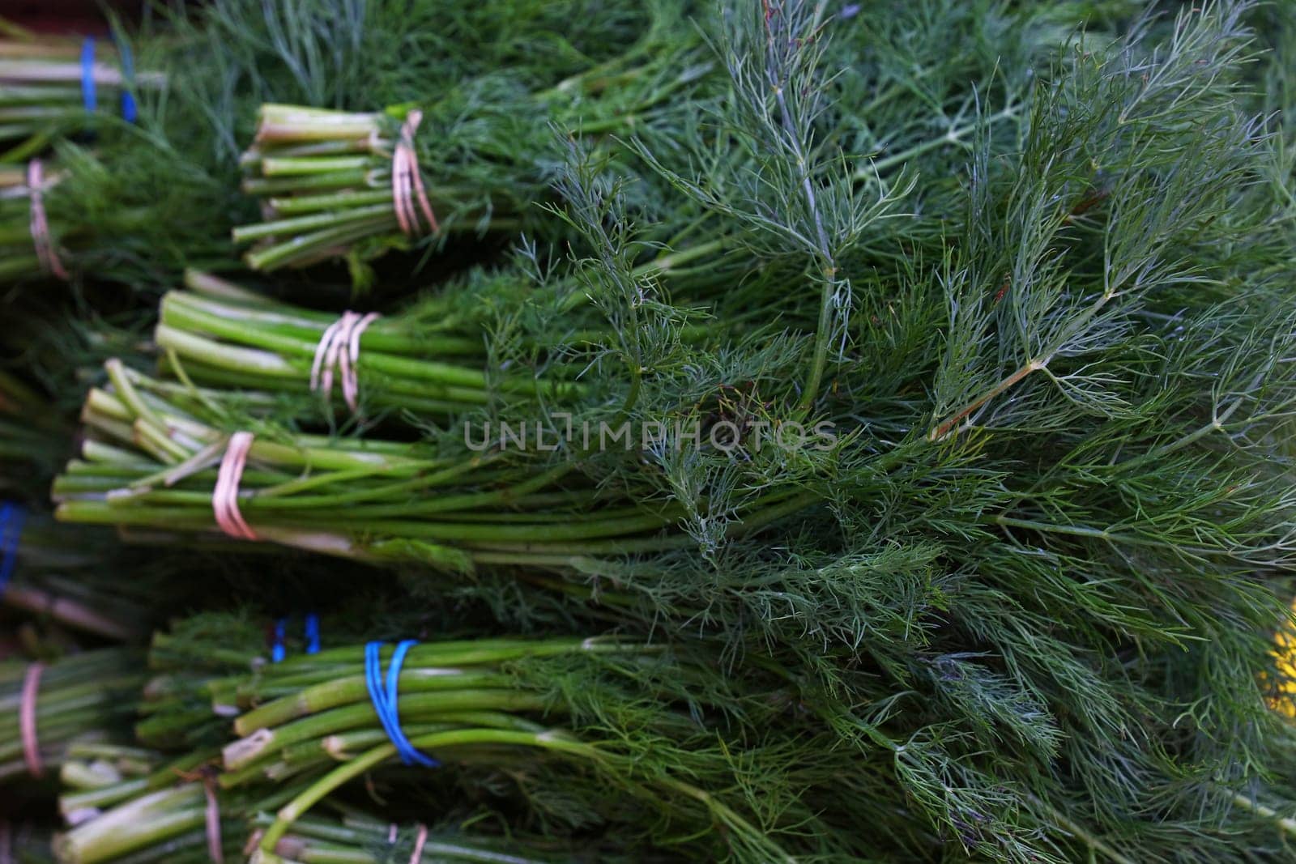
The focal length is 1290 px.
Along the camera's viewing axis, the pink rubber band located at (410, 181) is 37.8 cm out.
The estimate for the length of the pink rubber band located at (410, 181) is 3.5 cm.
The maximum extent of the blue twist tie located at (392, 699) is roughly 3.6 cm.
